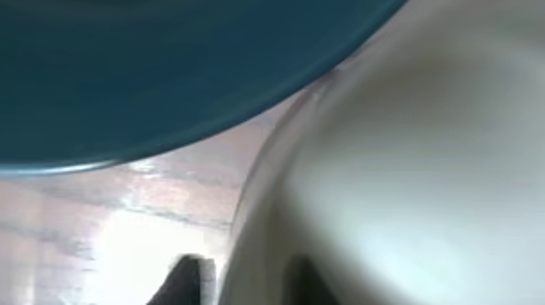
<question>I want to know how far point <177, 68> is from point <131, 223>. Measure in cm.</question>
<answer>10.2</answer>
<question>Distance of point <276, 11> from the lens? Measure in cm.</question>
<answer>11.4</answer>
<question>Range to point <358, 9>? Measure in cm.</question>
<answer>9.1</answer>
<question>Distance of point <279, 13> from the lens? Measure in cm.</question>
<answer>11.3</answer>
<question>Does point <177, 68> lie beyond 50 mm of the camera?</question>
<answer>yep</answer>
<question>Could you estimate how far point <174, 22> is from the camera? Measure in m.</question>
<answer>0.132</answer>
